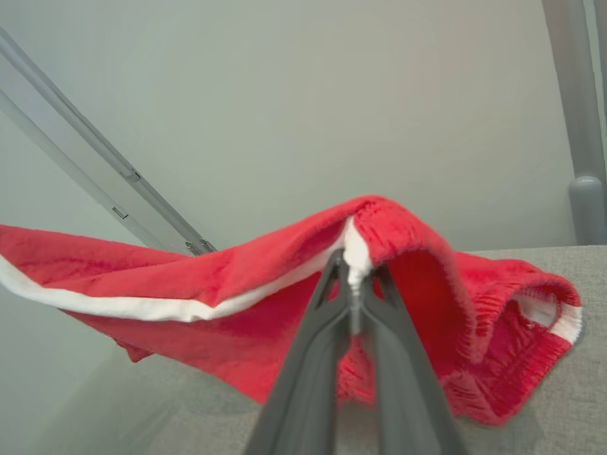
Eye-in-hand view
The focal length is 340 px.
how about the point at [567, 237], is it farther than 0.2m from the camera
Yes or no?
yes
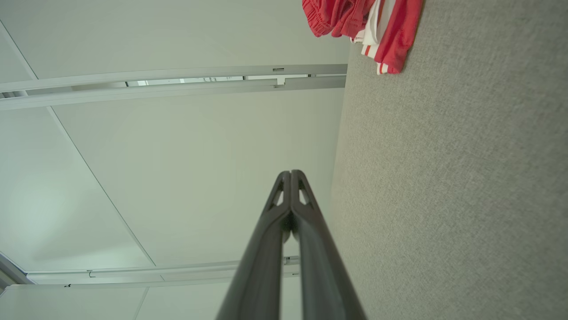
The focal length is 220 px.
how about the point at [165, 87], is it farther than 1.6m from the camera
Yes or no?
no
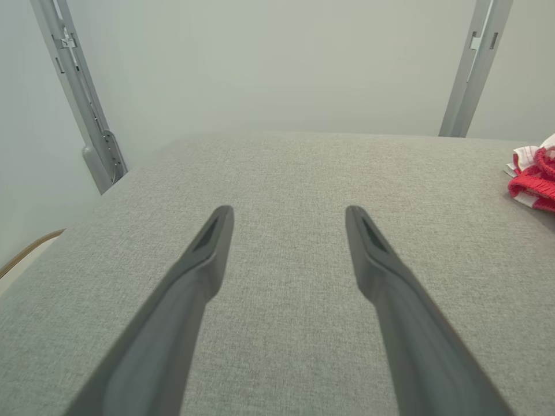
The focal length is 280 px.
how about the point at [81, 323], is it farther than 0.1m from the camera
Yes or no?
yes
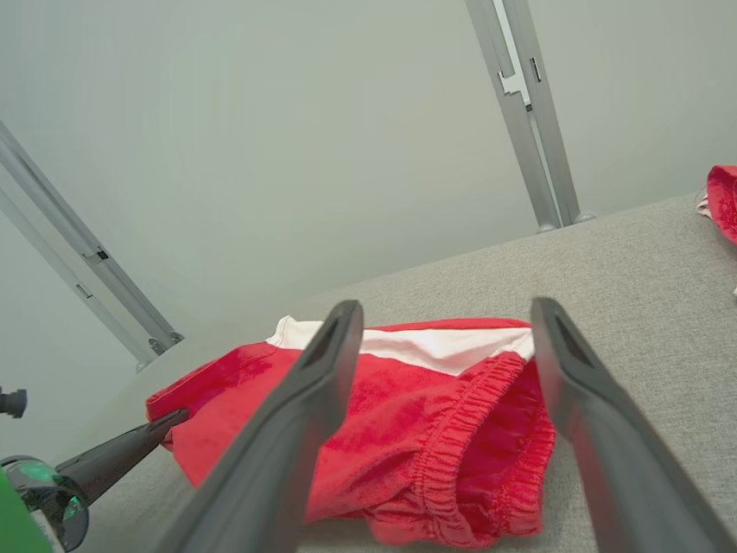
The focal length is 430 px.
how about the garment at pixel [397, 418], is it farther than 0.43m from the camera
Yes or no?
no
